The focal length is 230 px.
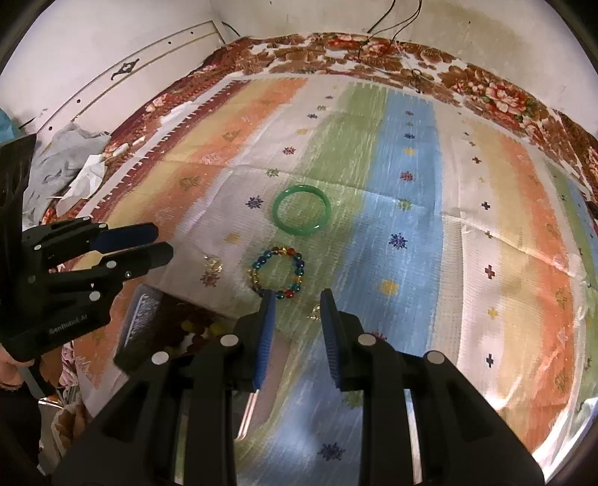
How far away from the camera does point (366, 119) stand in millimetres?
400

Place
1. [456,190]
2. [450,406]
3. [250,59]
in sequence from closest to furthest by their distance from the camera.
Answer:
[450,406] < [456,190] < [250,59]

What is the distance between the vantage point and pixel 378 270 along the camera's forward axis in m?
0.241

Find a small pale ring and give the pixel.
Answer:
(316,312)

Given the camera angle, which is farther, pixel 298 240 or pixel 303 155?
pixel 303 155

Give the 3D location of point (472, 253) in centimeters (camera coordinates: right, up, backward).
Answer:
(22.3, -1.5, -23.4)

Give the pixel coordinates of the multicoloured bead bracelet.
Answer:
(277, 276)

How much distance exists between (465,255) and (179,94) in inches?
35.68

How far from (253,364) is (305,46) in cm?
103.9

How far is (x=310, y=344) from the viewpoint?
206mm

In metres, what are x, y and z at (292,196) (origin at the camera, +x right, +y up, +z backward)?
(-0.009, 0.061, -0.307)

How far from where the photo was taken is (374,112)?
413 mm

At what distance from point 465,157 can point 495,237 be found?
17.6 cm

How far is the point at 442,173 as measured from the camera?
1.006 feet

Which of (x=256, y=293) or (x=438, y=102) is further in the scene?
(x=438, y=102)

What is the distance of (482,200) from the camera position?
0.275m

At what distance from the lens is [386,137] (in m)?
0.362

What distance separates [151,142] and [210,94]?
0.817 ft

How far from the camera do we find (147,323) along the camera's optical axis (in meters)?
0.188
